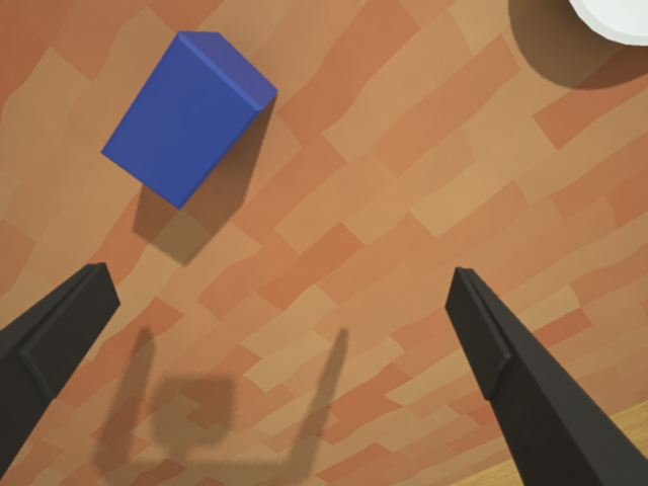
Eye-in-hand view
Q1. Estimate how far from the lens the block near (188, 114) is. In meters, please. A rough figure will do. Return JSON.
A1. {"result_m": 0.11}

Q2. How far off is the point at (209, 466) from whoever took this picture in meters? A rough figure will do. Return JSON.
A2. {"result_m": 0.30}

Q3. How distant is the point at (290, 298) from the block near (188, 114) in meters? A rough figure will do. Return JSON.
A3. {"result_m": 0.13}

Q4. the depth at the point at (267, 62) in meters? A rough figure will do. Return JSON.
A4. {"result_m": 0.15}

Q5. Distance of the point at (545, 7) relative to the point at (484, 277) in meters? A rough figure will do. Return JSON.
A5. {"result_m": 0.13}

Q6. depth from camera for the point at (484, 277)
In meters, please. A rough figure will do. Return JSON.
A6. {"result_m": 0.21}

